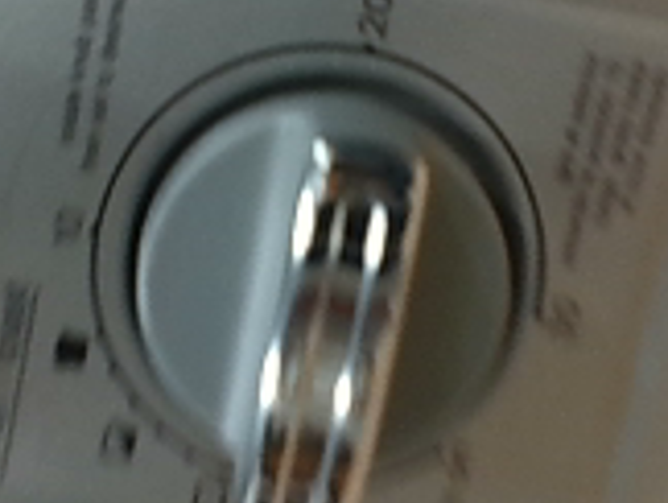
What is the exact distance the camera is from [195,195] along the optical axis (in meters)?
0.115

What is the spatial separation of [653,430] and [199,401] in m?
0.045

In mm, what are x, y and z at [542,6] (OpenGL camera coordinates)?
(19, 23, -116)

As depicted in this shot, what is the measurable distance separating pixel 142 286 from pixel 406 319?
2.5cm

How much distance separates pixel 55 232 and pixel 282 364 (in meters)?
0.027

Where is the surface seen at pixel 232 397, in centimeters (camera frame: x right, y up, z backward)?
(-0.9, -1.4, -11.7)

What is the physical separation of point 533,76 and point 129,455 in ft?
0.175

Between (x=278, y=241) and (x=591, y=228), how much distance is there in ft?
0.102

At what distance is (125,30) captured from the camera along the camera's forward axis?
11.3 centimetres

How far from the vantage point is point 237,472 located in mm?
124

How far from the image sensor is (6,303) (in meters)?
0.119

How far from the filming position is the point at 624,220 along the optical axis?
4.80 inches

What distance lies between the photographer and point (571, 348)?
0.125m

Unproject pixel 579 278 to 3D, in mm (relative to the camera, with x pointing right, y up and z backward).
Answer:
(24, -3, -123)

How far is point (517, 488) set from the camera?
12.8cm

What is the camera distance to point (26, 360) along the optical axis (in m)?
0.121

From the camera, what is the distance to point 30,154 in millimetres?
115
